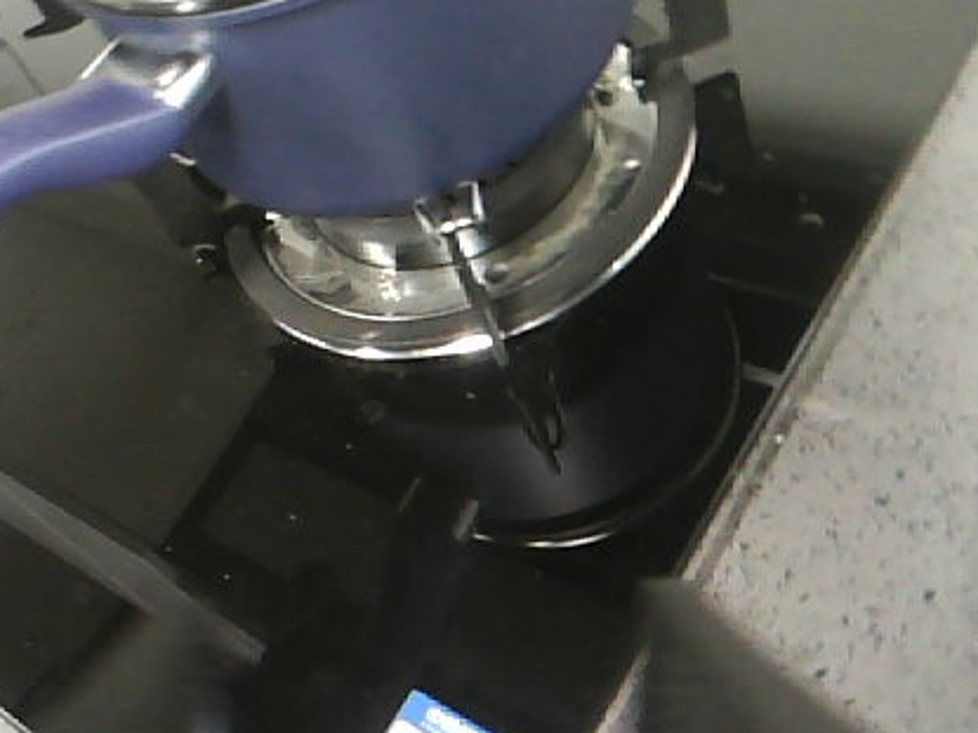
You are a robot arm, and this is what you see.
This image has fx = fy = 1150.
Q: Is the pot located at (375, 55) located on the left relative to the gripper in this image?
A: yes
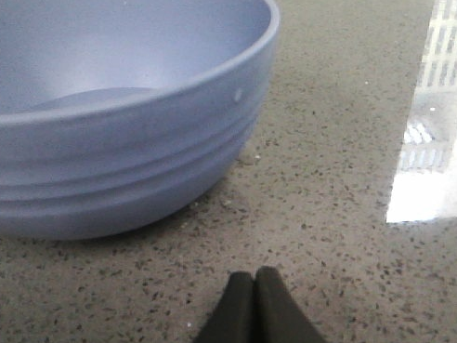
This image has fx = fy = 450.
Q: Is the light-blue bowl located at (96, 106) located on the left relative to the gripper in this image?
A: yes
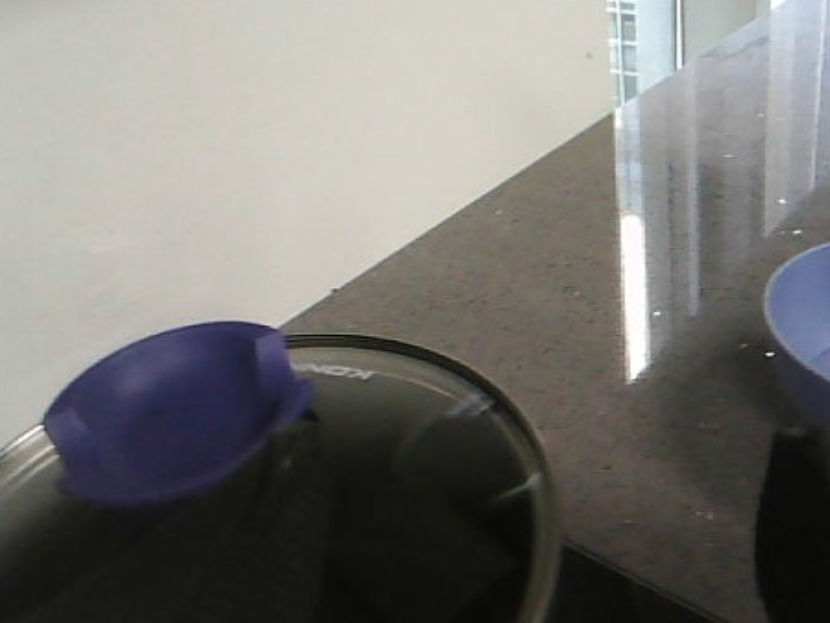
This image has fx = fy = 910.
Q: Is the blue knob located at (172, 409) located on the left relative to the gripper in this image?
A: yes
